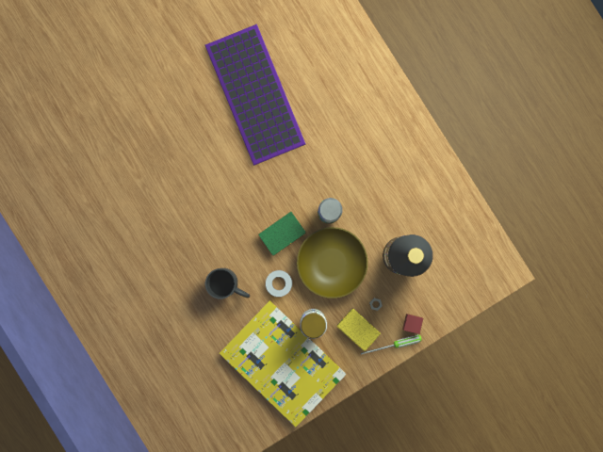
In this image, is the bottle at (408, 255) over 1 meter away from the camera?
Answer:
Yes.
i need the depth for the block at (413, 324)
(in metres)
Answer:
2.34 meters.
what is distance of the point at (99, 374) to the camera
(in metres)
Answer:
2.37 meters.
Say the depth of the mug at (223, 283). (in metres)
Answer:
2.38 meters.
